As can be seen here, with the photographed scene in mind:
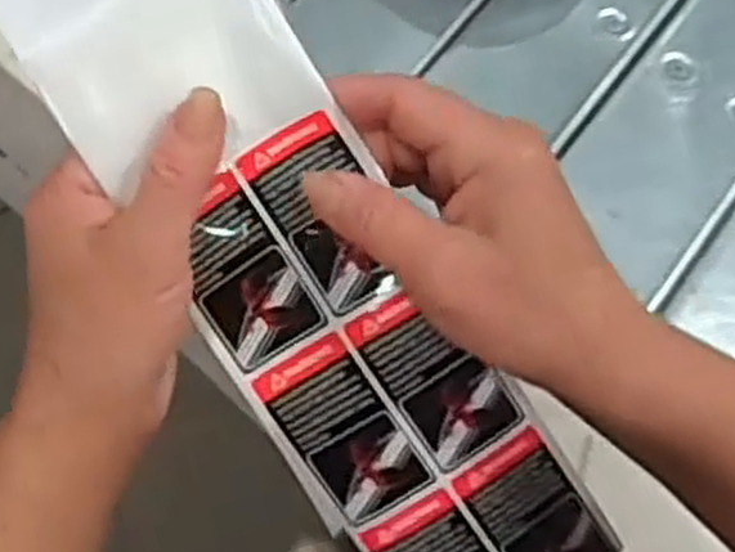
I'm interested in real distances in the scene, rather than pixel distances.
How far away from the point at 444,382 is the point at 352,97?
102 mm

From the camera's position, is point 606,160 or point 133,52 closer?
point 133,52

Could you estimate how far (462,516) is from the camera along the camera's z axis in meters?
0.378

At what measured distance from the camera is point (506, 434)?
37.4cm

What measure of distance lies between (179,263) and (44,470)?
73 mm

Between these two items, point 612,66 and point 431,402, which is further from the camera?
point 612,66

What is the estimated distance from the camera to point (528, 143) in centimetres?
31.5

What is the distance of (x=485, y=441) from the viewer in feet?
1.217

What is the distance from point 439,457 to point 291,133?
122 mm

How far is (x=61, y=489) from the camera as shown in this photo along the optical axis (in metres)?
0.303

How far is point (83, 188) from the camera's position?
30.9cm

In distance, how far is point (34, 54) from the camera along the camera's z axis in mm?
290

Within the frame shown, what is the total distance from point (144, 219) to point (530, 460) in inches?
6.36

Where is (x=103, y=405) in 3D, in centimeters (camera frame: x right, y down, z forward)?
(-8.0, 4.0, 30.9)

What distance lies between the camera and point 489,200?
0.312 m

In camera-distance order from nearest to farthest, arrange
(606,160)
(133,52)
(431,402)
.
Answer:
1. (133,52)
2. (431,402)
3. (606,160)

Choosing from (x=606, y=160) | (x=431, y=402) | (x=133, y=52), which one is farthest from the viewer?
(x=606, y=160)

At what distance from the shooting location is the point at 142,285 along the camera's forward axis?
1.012 feet

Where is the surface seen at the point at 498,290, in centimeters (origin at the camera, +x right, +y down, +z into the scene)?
(3.6, 0.3, 31.1)

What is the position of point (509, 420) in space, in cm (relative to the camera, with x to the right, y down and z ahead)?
(4.5, 4.7, 37.1)

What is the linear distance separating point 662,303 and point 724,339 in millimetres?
43

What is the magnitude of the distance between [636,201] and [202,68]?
42.9 cm
